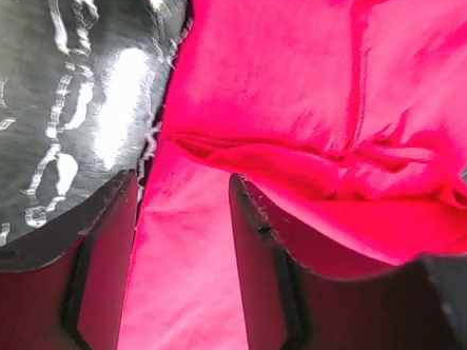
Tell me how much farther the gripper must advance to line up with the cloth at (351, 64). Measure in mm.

84 mm

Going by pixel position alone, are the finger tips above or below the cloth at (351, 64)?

Below

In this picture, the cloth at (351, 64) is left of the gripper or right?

Right

